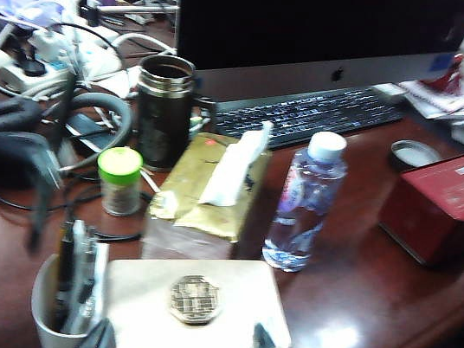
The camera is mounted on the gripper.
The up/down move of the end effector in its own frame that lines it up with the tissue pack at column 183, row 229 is 17.9 centimetres down.
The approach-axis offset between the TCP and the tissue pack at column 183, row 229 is 25.7 centimetres.
